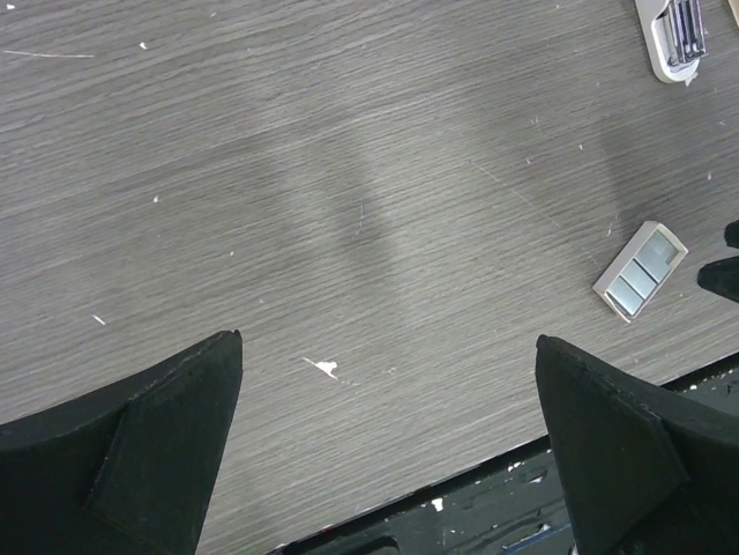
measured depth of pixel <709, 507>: 0.064 meters
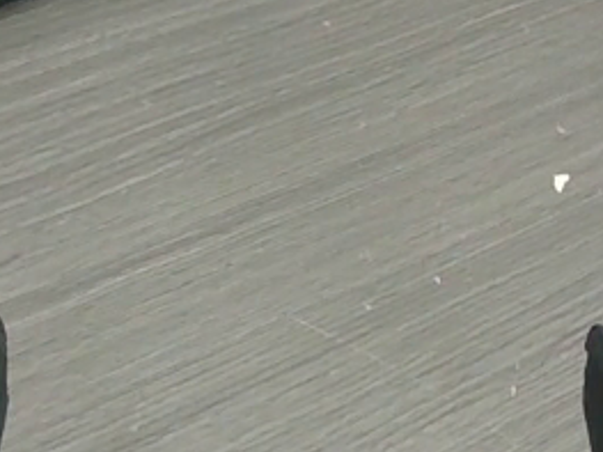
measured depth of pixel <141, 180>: 0.411 meters
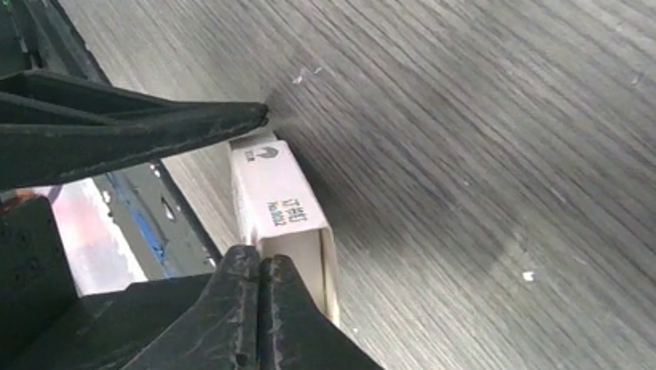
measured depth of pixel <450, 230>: 0.143 meters
